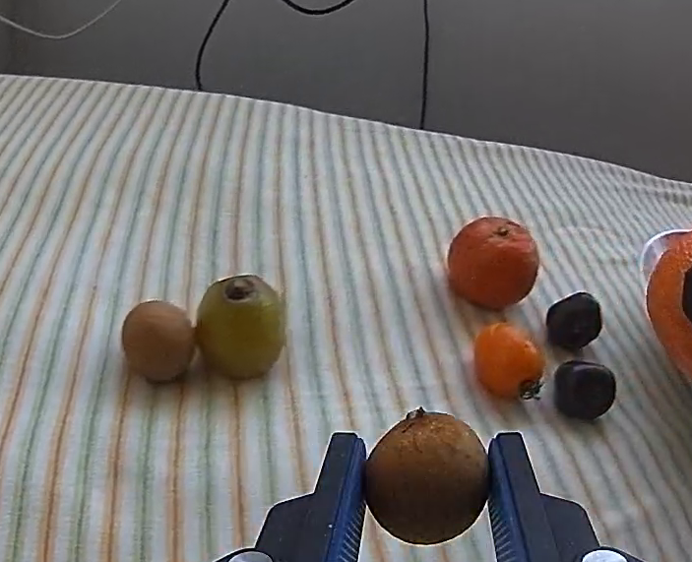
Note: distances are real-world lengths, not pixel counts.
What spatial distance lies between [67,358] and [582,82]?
22.66 inches

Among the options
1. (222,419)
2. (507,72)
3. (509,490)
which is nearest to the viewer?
(509,490)

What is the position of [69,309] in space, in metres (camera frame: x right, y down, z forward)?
(-0.102, 0.010, 0.206)

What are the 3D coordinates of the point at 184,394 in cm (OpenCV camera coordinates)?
(-5.4, 3.6, 19.2)

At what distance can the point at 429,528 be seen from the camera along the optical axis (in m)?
0.108

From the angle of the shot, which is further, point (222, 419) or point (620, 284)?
point (620, 284)

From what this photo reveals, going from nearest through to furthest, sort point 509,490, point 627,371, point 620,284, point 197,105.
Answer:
point 509,490, point 627,371, point 620,284, point 197,105

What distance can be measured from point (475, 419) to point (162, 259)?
13.8cm

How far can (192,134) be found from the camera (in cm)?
31.9

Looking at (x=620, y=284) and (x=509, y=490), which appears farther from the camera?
(x=620, y=284)

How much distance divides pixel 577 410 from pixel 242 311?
0.414ft

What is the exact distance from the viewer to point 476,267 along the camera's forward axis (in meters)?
0.244

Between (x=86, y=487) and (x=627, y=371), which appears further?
(x=627, y=371)

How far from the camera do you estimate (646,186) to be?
40.3cm

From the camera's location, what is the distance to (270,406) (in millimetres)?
194

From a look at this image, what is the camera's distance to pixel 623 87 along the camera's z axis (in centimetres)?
59.0

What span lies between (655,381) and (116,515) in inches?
8.72

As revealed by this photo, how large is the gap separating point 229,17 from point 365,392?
1.422ft

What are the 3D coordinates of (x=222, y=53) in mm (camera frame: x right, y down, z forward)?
(-121, -213, 538)

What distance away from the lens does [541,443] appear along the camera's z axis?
0.199 metres

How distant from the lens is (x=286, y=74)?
1.835 feet

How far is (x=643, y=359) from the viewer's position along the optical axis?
0.823 ft

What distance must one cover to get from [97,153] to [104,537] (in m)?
0.205
